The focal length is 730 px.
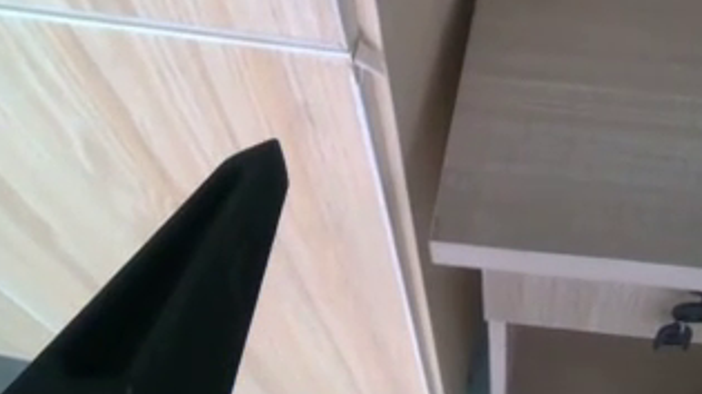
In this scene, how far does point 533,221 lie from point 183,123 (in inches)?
8.80

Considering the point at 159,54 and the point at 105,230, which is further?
the point at 105,230

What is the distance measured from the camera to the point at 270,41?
1.299 feet

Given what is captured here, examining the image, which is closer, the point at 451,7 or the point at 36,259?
the point at 451,7

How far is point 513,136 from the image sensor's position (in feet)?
1.570

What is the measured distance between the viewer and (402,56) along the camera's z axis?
1.434 ft

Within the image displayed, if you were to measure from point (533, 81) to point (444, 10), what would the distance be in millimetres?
83

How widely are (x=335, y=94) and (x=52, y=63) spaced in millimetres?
170

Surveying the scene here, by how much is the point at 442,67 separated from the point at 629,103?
13.9 centimetres

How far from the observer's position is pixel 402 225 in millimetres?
536

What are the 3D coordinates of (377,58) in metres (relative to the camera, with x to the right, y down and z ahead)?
(0.015, -0.074, 0.404)

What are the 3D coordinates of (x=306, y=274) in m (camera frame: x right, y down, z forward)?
(-0.035, 0.065, 0.635)

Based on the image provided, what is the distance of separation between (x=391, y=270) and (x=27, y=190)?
0.951 ft

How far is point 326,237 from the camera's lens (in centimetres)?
56.7

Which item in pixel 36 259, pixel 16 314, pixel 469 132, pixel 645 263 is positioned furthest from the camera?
pixel 16 314

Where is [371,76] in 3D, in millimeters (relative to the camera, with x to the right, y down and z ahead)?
(12, -66, 416)

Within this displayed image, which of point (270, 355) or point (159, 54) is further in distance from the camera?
point (270, 355)

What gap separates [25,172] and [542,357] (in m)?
0.683

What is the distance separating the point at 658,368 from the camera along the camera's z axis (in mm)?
968

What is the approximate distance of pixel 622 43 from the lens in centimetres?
51.1

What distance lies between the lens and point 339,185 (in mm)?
497

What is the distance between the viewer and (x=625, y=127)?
470 millimetres

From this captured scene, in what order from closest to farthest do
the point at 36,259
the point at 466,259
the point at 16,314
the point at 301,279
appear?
the point at 466,259 → the point at 301,279 → the point at 36,259 → the point at 16,314
